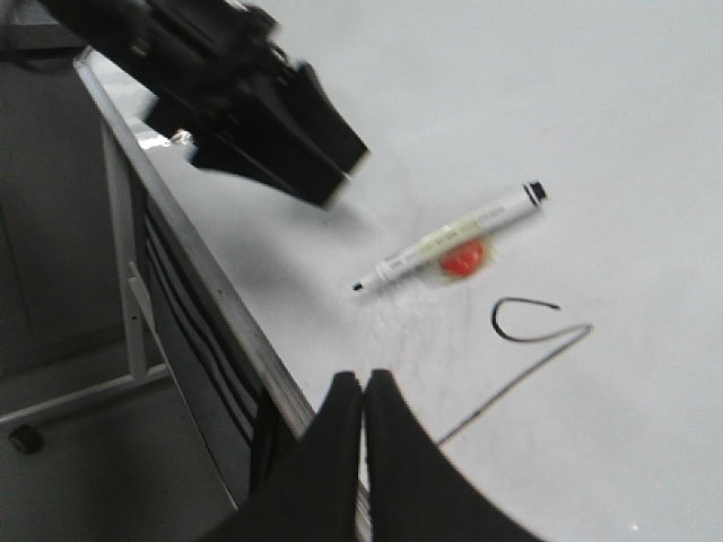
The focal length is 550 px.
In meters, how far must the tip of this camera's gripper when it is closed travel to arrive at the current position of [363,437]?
0.02

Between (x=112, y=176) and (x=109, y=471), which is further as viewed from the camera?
(x=109, y=471)

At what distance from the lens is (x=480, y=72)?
0.41m

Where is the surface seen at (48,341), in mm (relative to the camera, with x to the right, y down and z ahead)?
(-741, 192, 1300)

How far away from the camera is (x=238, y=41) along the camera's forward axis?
27.3 cm

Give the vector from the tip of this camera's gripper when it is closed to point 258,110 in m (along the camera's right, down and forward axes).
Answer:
(-0.054, -0.106, 0.157)

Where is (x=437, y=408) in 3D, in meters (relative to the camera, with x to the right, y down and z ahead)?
(0.043, 0.091, 0.336)

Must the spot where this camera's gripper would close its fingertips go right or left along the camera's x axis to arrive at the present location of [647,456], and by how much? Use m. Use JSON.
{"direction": "right", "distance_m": 0.137}

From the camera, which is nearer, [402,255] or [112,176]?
[402,255]

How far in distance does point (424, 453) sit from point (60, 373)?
4.979 feet

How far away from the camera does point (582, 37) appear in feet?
1.21

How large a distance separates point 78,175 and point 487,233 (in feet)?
3.12

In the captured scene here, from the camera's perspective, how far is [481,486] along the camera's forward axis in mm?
309

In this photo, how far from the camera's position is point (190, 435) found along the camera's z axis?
129.3cm

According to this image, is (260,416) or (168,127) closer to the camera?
(168,127)

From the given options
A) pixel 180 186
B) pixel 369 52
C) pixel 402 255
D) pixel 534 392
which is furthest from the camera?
pixel 180 186

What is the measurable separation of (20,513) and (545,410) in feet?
3.94

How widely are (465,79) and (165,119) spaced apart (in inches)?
9.11

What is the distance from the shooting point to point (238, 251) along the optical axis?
0.48m

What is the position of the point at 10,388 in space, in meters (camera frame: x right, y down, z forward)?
(-0.840, 0.307, 1.319)

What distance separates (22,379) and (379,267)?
1.31m

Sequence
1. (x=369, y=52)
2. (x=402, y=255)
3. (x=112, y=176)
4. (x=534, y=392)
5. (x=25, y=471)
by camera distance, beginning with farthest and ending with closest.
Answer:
(x=25, y=471), (x=112, y=176), (x=369, y=52), (x=402, y=255), (x=534, y=392)

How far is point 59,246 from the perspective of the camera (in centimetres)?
114.9

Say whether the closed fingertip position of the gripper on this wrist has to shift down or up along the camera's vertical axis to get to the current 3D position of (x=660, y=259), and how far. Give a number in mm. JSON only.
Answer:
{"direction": "up", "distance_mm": 32}

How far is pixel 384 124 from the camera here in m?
0.44

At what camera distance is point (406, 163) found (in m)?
0.42

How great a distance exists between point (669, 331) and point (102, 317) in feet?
4.26
